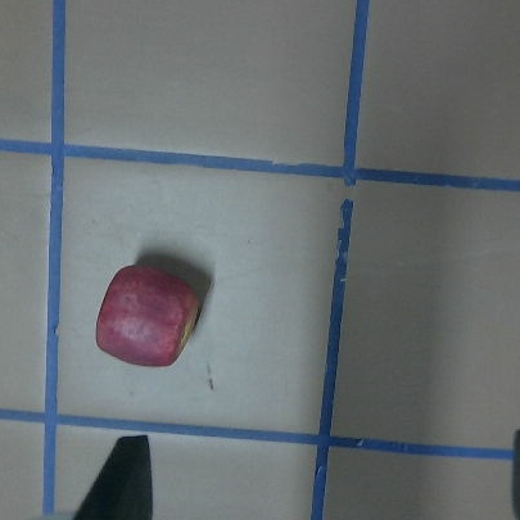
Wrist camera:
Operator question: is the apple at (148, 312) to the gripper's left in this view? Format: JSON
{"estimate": true}
